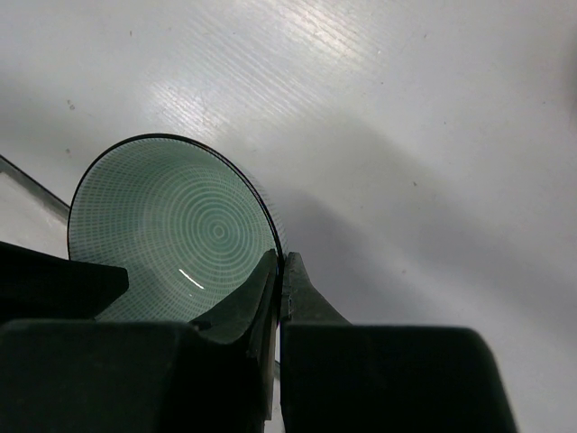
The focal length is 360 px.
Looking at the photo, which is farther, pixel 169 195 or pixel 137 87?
pixel 137 87

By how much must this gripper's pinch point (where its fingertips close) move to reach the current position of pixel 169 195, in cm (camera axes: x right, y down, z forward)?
(-6.1, -2.9, 3.7)

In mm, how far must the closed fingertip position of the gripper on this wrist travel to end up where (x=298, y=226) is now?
137

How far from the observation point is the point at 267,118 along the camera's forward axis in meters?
0.270

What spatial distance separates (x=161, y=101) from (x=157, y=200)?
134mm

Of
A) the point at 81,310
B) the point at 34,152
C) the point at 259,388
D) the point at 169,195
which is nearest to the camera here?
the point at 259,388

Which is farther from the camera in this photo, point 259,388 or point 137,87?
point 137,87

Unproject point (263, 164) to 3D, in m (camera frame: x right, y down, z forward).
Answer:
(-0.025, -0.040, 0.279)

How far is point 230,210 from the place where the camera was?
0.188 metres

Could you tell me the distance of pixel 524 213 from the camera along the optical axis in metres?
0.249

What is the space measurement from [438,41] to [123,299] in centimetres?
25.0

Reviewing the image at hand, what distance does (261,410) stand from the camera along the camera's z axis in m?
0.075

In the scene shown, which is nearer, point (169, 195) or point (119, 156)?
point (119, 156)

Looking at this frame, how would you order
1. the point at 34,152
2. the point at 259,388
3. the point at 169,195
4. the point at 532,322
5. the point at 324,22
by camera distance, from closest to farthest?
the point at 259,388 < the point at 169,195 < the point at 324,22 < the point at 532,322 < the point at 34,152

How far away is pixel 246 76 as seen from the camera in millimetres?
266

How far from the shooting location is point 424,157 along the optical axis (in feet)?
0.833

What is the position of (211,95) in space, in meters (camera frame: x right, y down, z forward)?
(-0.066, -0.093, 0.275)

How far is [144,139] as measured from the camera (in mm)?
151

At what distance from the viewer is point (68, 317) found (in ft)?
0.489

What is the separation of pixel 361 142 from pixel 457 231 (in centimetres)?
9.6

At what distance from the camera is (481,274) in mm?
265

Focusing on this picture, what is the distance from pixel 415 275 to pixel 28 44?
372 millimetres

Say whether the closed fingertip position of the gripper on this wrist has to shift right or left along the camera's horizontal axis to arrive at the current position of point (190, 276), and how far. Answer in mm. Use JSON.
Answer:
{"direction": "left", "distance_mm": 54}

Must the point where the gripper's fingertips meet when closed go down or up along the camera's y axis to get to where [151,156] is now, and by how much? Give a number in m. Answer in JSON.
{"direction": "up", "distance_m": 0.046}

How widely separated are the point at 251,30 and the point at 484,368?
0.901 ft

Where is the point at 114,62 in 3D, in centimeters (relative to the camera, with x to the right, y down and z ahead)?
(-14.7, -12.4, 28.4)

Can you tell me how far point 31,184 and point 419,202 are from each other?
34.9 cm
